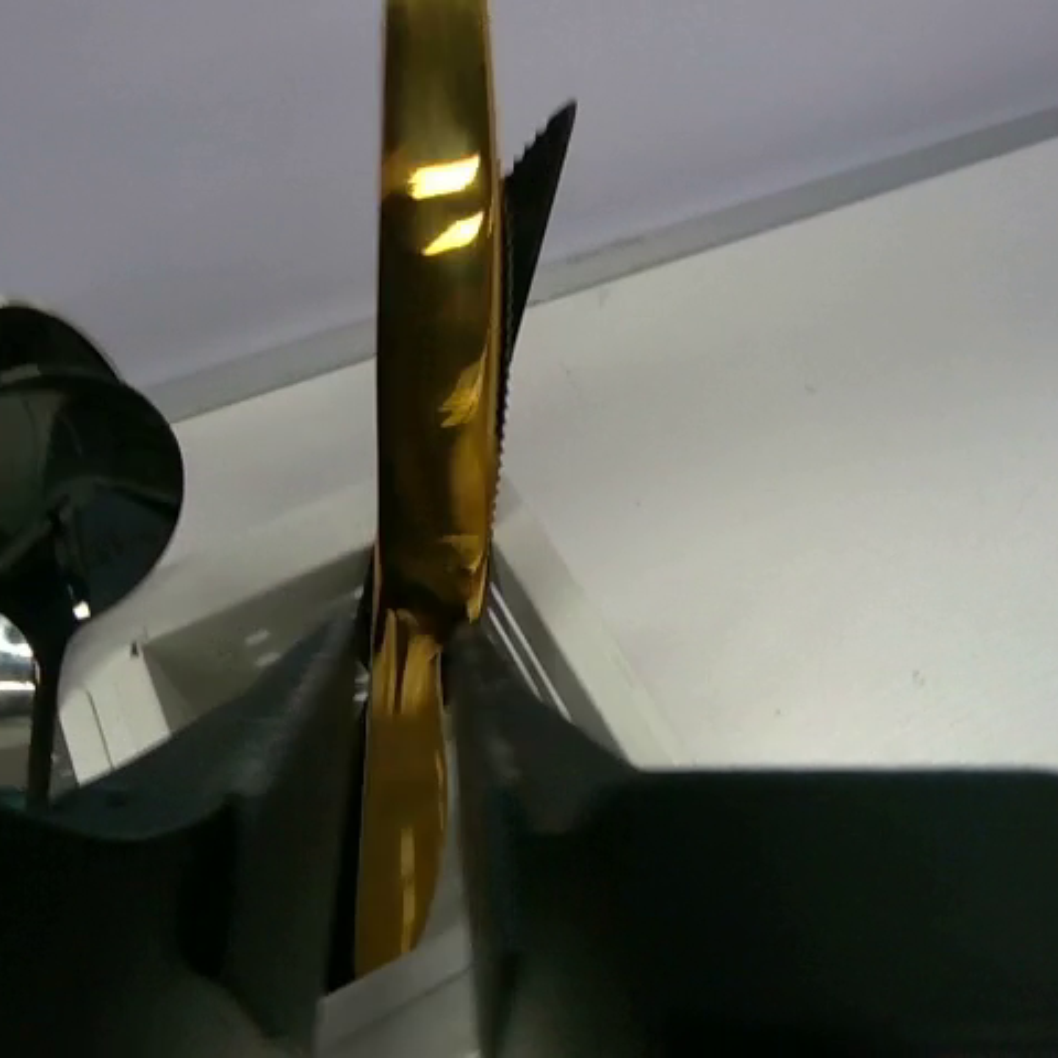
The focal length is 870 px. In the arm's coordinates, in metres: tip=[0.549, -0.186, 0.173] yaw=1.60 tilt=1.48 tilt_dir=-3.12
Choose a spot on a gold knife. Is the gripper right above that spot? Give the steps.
Gold knife: pixel (439, 181)
Spot straight below the gripper: (403, 640)
Offset right in the image ≈ 0.006 m
Offset up in the image ≈ 0.028 m
Image right, in the arm's axes = (cos(yaw), sin(yaw)) = (cos(1.60), sin(1.60)) = (-0.029, 1.000)
Image up, in the arm's axes = (-sin(yaw), cos(yaw)) = (-1.000, -0.029)
Move = offset right · image right + offset up · image up = 0.006 · (-0.029, 1.000) + 0.028 · (-1.000, -0.029) = (-0.028, 0.005) m
New position = tip + move = (0.549, -0.186) + (-0.028, 0.005) = (0.521, -0.181) m
Length of the move = √((-0.028)² + 0.005²) = 0.028 m
Lined up (within 0.02 m)? 0.028 ≥ 0.02, so no
